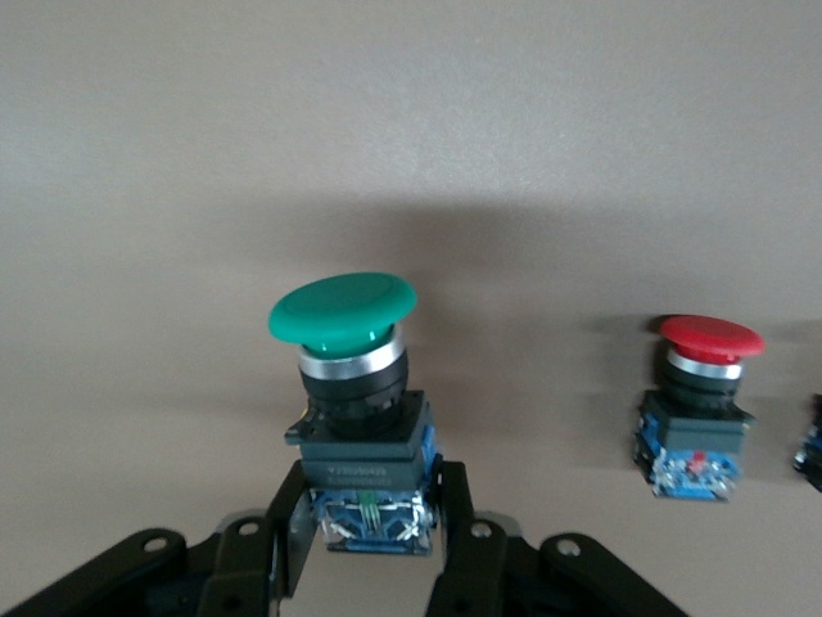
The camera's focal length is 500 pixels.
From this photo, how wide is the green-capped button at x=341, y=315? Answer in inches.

1.5 inches

